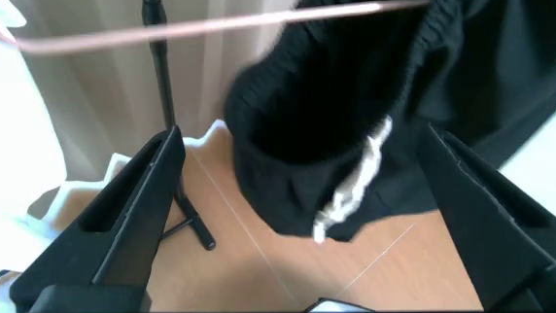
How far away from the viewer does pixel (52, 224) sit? 110.6 cm.
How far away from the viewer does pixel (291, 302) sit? 113.8 cm.
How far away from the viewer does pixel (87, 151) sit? 104.6 cm.
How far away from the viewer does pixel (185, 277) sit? 111.3 cm.
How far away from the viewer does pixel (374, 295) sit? 118.6 cm.
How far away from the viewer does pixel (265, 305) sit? 111.9 cm.
